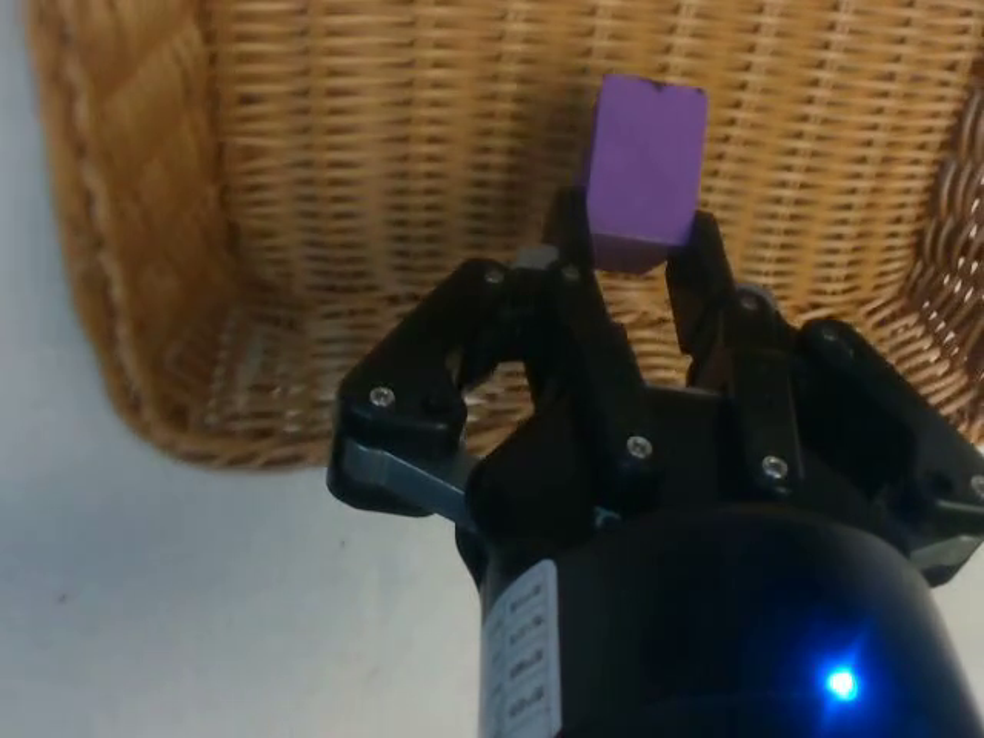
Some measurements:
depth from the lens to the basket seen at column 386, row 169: 27.6 cm
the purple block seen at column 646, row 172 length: 4.6 cm
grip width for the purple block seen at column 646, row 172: 2.7 cm
